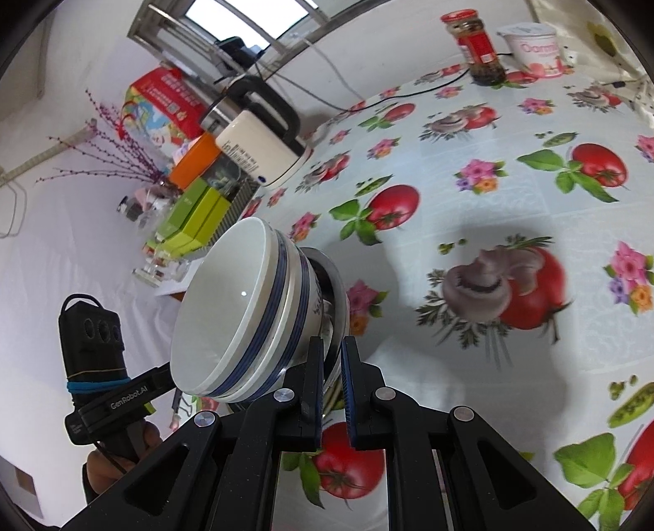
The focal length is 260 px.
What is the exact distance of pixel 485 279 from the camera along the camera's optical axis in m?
0.164

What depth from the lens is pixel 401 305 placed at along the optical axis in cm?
20.3

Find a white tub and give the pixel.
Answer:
(532, 46)

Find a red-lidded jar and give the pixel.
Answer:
(477,42)

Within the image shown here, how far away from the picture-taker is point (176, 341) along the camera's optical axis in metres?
0.146

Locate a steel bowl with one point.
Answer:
[337, 282]

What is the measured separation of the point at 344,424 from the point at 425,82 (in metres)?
0.596

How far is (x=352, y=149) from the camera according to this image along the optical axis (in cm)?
41.3

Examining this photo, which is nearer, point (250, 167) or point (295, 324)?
point (295, 324)

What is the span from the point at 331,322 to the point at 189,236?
1.825ft

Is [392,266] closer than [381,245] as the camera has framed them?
Yes

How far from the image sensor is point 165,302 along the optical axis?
103.2 centimetres

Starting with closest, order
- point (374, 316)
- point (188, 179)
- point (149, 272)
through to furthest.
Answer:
point (374, 316) < point (188, 179) < point (149, 272)

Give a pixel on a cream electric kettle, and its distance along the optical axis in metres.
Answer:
(260, 154), 0.481 metres

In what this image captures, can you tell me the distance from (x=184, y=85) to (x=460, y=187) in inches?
32.43

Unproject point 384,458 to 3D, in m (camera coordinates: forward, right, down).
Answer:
(0.139, 0.041, 0.136)

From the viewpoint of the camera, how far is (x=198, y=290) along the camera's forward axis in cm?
16.9

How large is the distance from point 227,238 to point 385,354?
0.145 m

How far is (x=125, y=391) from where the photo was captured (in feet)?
0.372

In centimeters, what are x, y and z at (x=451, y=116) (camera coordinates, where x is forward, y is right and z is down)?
(29.2, 17.9, -21.8)

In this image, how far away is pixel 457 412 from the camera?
0.197 feet
